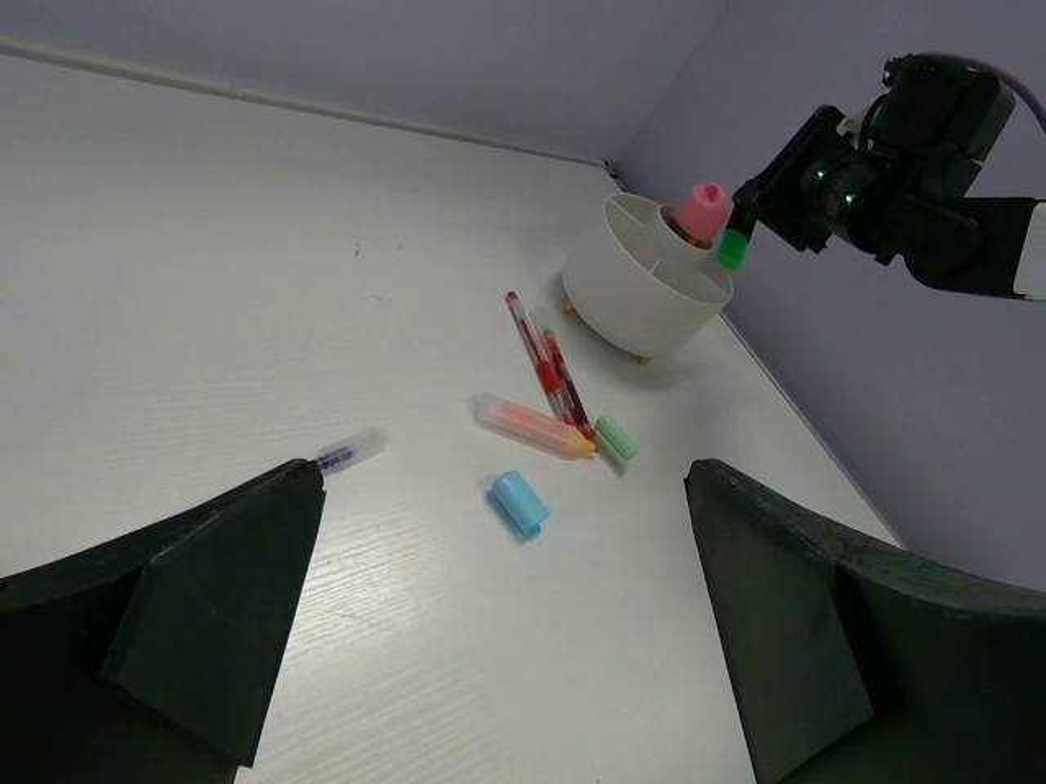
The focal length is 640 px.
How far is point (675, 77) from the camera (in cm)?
86.9
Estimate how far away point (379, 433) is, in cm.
41.4
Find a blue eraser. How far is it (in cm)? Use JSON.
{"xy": [514, 490], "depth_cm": 42.2}
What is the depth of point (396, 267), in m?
0.529
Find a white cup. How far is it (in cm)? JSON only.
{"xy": [644, 289], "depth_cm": 55.0}
